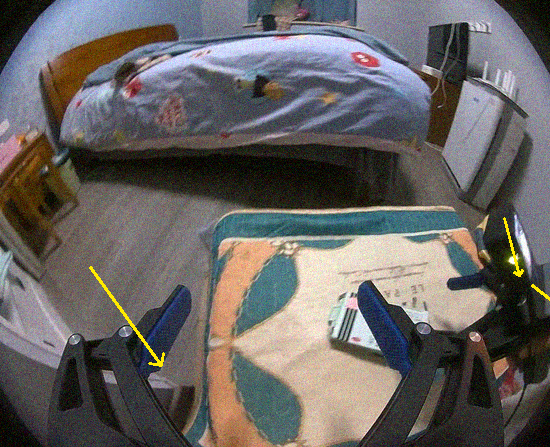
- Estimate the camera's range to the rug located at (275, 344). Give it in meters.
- Approximately 0.234 metres
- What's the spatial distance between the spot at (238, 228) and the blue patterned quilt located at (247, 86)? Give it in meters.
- Approximately 0.437 metres
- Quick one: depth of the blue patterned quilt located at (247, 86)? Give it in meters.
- Approximately 0.508 metres
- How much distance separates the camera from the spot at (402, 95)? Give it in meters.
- Approximately 0.366 metres
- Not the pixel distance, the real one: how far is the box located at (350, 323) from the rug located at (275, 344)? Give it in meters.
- Approximately 0.097 metres
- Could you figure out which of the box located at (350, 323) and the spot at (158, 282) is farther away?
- The spot at (158, 282)
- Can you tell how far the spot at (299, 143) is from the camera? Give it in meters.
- Approximately 0.552 metres
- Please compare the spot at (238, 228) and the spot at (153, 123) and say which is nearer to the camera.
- The spot at (238, 228)
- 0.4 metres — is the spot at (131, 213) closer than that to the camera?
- No
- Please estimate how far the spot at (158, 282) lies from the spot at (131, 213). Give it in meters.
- Approximately 0.391 metres
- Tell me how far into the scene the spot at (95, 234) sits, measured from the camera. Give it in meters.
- Approximately 0.661 metres
